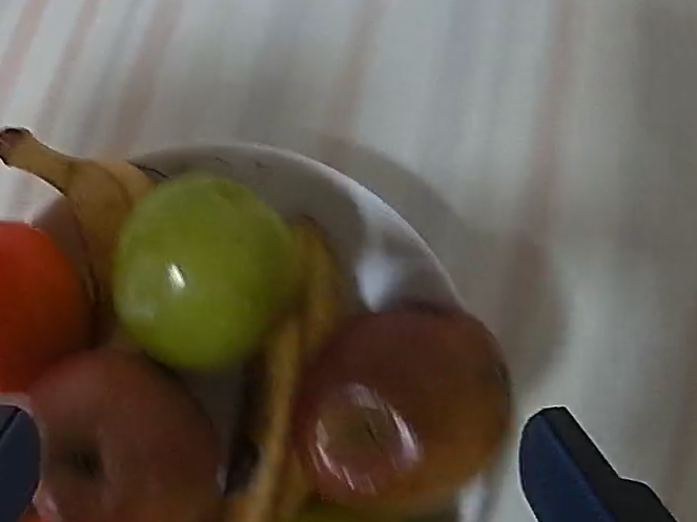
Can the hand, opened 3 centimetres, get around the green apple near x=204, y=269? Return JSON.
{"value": false}
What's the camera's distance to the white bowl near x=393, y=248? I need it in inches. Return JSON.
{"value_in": 8.9}
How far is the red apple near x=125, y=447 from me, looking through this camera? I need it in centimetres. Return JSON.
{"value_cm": 16.6}
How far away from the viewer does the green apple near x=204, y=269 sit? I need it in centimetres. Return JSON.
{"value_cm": 18.1}
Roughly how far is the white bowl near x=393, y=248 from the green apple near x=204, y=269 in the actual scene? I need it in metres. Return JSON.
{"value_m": 0.075}
